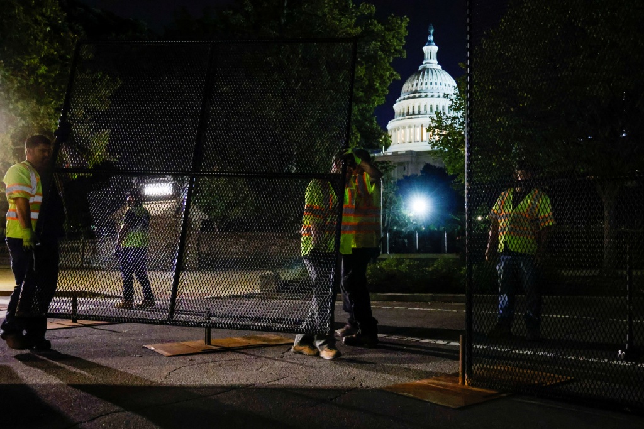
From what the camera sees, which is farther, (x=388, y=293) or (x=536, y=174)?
(x=388, y=293)

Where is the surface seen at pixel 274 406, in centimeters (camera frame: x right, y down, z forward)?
(-30, 123, 454)

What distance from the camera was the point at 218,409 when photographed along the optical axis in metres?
4.46

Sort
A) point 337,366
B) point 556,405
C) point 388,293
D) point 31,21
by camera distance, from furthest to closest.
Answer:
point 31,21 → point 388,293 → point 337,366 → point 556,405

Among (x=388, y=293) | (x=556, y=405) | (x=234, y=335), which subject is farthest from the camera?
(x=388, y=293)

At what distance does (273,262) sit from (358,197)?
4.96 ft

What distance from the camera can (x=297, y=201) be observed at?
6152mm

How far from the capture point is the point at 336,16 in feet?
98.0

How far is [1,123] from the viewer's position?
1889cm

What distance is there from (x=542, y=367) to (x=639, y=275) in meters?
0.98

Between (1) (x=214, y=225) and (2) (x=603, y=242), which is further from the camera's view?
(1) (x=214, y=225)

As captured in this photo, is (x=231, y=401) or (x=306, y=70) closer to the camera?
(x=231, y=401)

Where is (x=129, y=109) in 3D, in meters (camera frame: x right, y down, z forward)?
(-1.80, -0.98, 6.61)

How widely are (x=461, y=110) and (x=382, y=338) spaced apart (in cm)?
3098

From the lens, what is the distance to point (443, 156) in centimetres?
3931

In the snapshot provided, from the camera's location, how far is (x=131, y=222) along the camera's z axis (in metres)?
6.35

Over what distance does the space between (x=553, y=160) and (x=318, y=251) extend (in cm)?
208

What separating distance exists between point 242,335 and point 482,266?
11.3ft

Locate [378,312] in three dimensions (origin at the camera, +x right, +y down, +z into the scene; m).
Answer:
(0.84, 1.46, 10.52)

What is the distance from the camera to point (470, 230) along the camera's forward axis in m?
5.17

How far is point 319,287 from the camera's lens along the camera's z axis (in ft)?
19.7

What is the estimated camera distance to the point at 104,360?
20.0 feet

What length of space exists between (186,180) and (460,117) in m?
32.3
